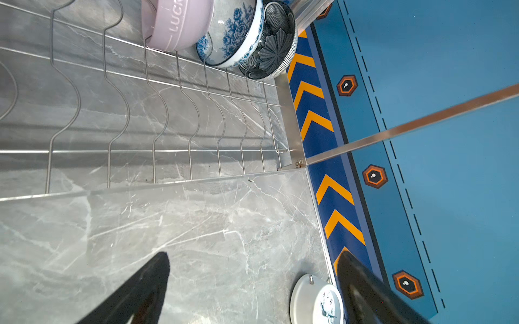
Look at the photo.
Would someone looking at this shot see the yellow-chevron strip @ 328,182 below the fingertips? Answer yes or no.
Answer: no
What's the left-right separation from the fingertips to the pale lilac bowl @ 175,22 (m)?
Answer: left: 0.083 m
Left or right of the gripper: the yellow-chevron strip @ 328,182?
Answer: right
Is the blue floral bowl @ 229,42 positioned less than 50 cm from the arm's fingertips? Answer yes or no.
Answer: yes
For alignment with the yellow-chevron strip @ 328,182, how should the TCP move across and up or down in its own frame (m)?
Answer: right: 0.187 m; down: 0.170 m
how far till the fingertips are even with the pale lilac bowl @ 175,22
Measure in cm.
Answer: about 16.6 cm
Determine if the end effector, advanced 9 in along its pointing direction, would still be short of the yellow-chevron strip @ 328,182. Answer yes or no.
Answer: yes
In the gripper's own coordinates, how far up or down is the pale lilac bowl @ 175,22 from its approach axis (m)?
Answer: up: 0.122 m
